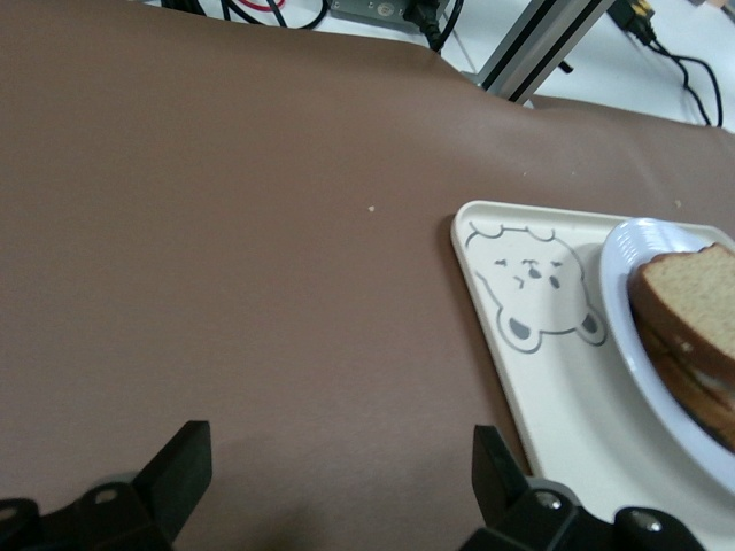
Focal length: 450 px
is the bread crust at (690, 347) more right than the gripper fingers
Yep

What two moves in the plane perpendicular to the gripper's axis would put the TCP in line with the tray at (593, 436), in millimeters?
Move 148 mm right and 44 mm down.

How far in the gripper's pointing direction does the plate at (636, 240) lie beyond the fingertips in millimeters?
I'd say 185 mm.

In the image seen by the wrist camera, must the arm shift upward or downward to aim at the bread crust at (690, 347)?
Should be up.

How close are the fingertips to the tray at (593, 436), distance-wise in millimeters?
Looks like 188 mm.

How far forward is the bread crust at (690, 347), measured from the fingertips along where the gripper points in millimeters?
Around 104 mm forward.

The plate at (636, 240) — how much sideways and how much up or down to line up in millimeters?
I'd say 215 mm right and 77 mm up.

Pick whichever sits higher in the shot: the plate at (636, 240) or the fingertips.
In the shot, the plate at (636, 240) appears higher than the fingertips.

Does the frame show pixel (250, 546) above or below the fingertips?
Pixel (250, 546) appears below the fingertips in the frame.

